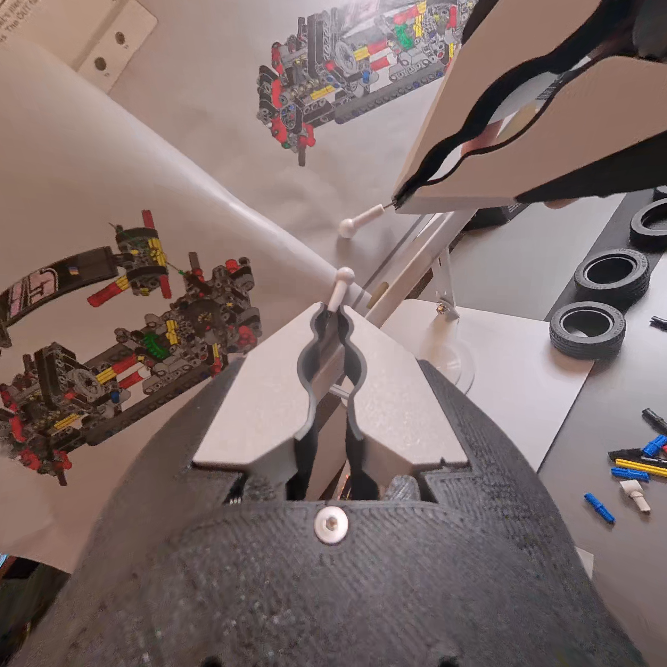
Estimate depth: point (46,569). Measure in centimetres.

About 241.8 centimetres

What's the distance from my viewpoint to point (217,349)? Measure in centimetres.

About 14.8 centimetres

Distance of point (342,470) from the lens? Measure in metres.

About 0.315 metres

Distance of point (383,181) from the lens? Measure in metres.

About 0.160 metres

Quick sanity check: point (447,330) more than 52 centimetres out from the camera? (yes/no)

No

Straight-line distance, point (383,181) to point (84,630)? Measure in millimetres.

About 188 millimetres

